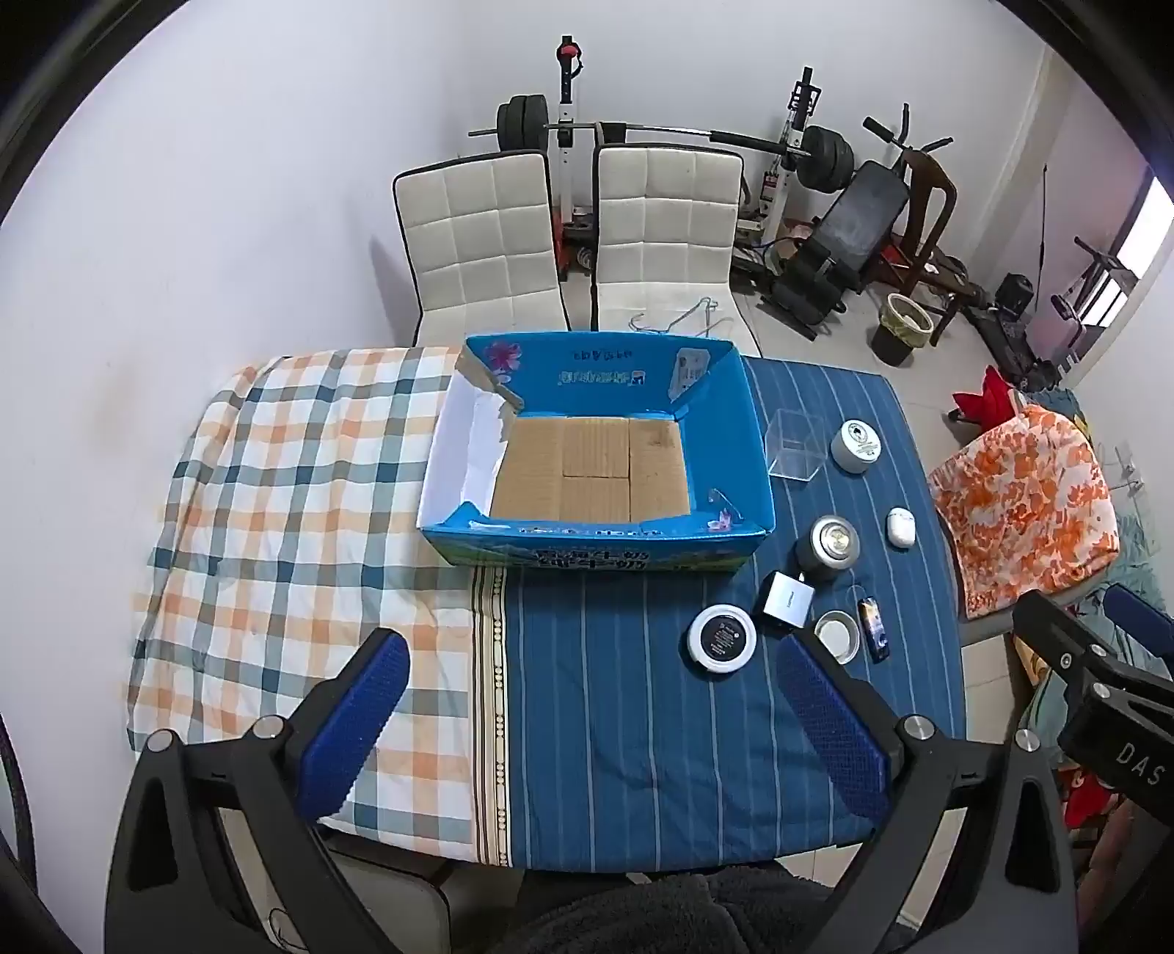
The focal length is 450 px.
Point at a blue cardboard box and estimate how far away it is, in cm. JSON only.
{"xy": [690, 382], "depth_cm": 54.9}
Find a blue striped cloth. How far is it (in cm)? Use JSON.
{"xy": [642, 763], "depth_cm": 40.4}
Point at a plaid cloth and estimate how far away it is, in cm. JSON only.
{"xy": [291, 548], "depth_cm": 50.8}
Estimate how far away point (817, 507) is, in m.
0.536
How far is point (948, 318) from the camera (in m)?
1.588
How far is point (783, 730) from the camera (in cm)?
41.4
